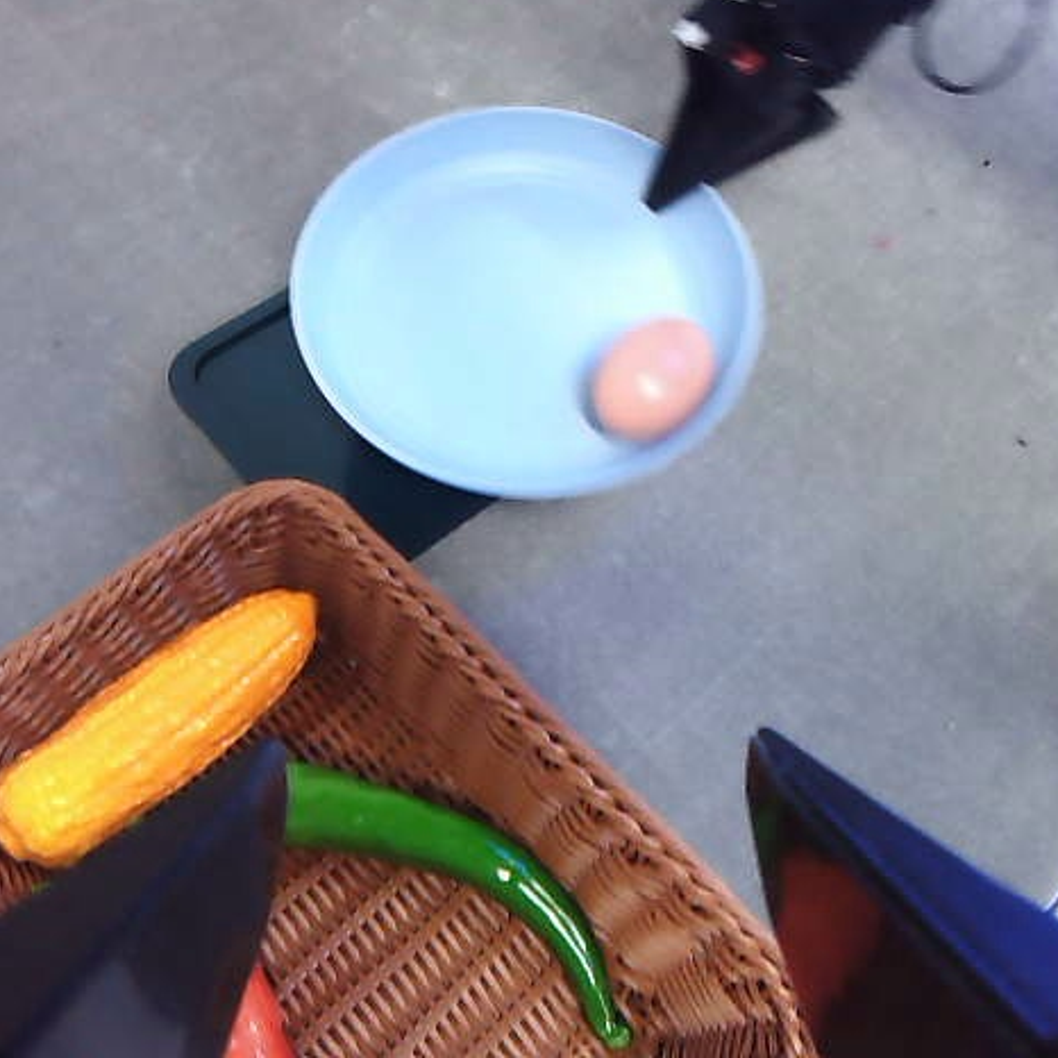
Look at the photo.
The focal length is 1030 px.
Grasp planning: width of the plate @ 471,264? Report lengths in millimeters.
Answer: 220 mm wide.
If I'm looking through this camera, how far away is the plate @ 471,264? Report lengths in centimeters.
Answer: Somewhere near 52.9 cm.
